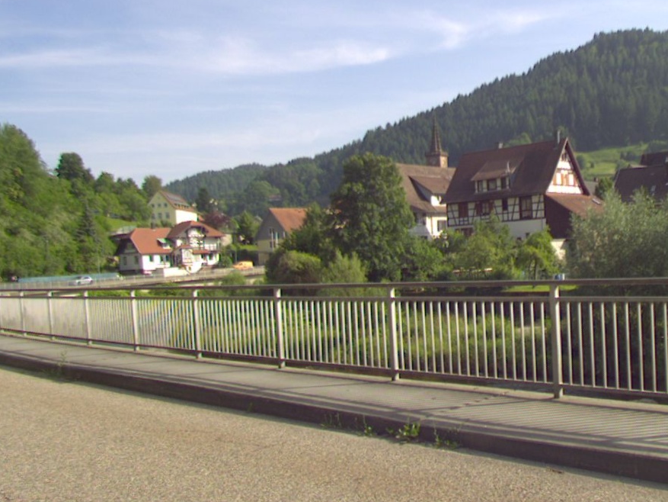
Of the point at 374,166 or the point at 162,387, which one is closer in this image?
the point at 162,387

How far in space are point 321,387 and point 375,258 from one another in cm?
5700

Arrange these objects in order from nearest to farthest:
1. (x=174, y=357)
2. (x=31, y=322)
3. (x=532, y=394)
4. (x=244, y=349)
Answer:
(x=532, y=394) → (x=244, y=349) → (x=174, y=357) → (x=31, y=322)

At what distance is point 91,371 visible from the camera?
1248 cm

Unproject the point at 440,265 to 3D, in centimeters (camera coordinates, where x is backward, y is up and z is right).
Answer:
(-6836, -124, 977)

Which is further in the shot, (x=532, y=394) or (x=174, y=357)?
(x=174, y=357)

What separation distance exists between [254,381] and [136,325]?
5.20 meters

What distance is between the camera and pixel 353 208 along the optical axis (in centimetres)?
6952

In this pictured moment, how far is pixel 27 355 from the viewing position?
16.0 m

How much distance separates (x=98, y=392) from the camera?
37.2ft

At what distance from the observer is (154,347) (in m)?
14.2

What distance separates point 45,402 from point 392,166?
57.1 meters

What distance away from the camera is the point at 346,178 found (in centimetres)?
6765

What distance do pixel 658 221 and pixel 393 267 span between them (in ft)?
99.3

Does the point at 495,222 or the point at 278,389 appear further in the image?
the point at 495,222

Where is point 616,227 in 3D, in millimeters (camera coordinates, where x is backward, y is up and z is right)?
(-35294, 1117, 13634)

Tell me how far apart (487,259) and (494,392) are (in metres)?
51.4

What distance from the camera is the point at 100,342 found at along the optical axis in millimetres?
16198

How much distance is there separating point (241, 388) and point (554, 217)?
71.2 meters

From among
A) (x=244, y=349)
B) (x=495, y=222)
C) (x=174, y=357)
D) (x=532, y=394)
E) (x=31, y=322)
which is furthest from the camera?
(x=495, y=222)

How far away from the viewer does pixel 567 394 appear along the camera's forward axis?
7.61 m

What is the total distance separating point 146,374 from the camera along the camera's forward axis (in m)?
11.5

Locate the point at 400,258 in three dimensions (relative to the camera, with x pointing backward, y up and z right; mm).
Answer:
(-71149, -664, 6335)
